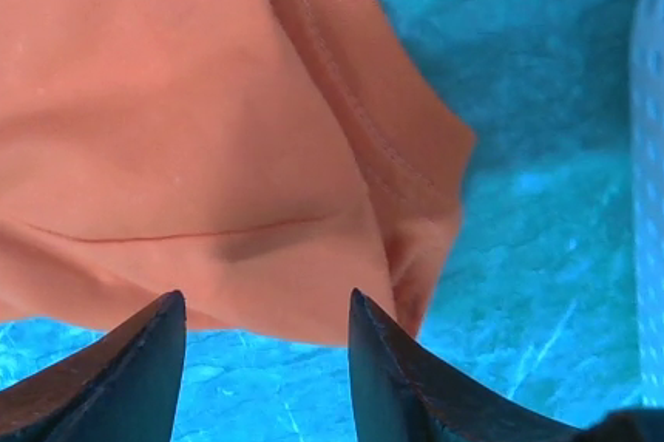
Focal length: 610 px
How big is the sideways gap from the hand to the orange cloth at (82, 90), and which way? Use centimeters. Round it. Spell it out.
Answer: left by five centimetres
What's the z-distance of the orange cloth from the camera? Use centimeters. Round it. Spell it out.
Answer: seventeen centimetres
